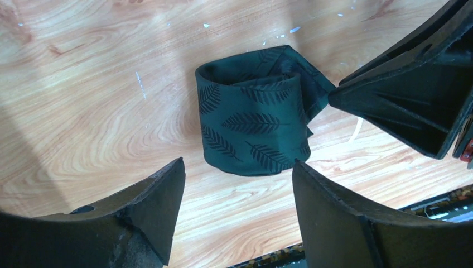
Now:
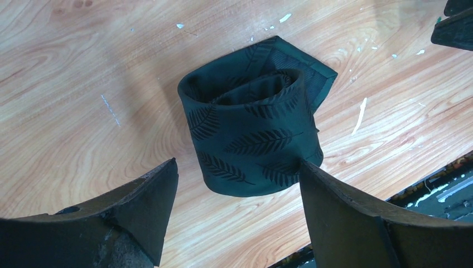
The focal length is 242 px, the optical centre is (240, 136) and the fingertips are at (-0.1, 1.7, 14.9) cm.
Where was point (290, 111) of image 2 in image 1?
[280, 102]
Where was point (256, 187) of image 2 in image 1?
[244, 164]
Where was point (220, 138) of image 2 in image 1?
[219, 113]
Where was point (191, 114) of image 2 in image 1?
[201, 90]
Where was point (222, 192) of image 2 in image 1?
[215, 165]
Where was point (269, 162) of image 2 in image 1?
[257, 143]
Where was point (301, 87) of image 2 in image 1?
[294, 85]
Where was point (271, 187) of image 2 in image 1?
[257, 168]
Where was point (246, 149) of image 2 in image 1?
[238, 127]
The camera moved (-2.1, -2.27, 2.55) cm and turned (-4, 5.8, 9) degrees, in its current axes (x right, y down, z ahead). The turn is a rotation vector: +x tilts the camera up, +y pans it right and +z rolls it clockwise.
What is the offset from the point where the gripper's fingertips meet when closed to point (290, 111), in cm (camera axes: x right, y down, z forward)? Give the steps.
Match in image 1: (280, 102)
Lens distortion: small
Without the rotation = (280, 102) rotated by (4, -5.8, -9) degrees = (248, 81)
Parallax in x = 248 - 290 = -42 px
Pixels from centre = 248 - 240 = 8 px
Depth = (focal length * move right - pixels from centre * move ahead) / parallax = (242 * (-2.1) - 8 * 2.55) / (-42) = (-508.2 - 20.4) / (-42) = -528.6 / (-42) = 12.6 cm
Right of the camera = (x - centre x) * depth / focal length = (290 - 240) * 12.6 / 242 = 2.6 cm
Down from the camera = (y - centre y) * depth / focal length = (111 - 136) * 12.6 / 242 = -1.3 cm
From the fingertips = (right, down, depth) - fingertips = (2.6, -1.3, 12.6) - (-0.1, 1.7, 14.9) = (2.7, -3.0, -2.3) cm
Between the fingers? no
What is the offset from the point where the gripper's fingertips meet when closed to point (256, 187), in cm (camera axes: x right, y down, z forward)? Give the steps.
Match in image 1: (244, 164)
Lens distortion: small
Without the rotation = (244, 164) rotated by (4, -5.8, -9) degrees = (223, 148)
Parallax in y = 148 - 187 = -39 px
Pixels from centre = 148 - 136 = 12 px
Depth = (focal length * move down - pixels from centre * move ahead) / parallax = (242 * (-2.27) - 12 * 2.55) / (-39) = (-549.34 - 30.6) / (-39) = -579.94 / (-39) = 14.9 cm
Right of the camera = (x - centre x) * depth / focal length = (256 - 240) * 14.9 / 242 = 1.0 cm
Down from the camera = (y - centre y) * depth / focal length = (187 - 136) * 14.9 / 242 = 3.1 cm
From the fingertips = (right, down, depth) - fingertips = (1.0, 3.1, 14.9) - (-0.1, 1.7, 14.9) = (1.1, 1.4, 0.0) cm
Between the fingers? yes
